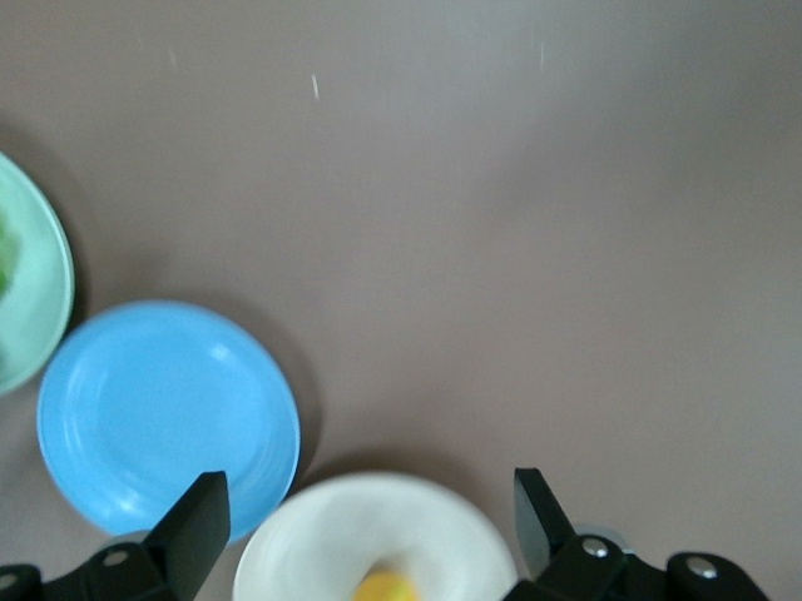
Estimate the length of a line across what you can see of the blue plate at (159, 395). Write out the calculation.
Actual size ~ 19.0 cm
Edges: (39, 411), (298, 427)
Apparent size = sqrt((298 - 39)**2 + (427 - 411)**2) = 259 px
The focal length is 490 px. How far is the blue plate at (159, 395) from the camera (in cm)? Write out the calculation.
Depth = focal length * actual size / apparent size = 490 * 19.0 / 259 = 35.9 cm
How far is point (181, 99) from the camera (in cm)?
33.8
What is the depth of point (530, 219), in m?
0.349
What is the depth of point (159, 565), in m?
0.110
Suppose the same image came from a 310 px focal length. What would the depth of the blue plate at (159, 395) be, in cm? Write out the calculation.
Depth = focal length * actual size / apparent size = 310 * 19.0 / 259 = 22.7 cm
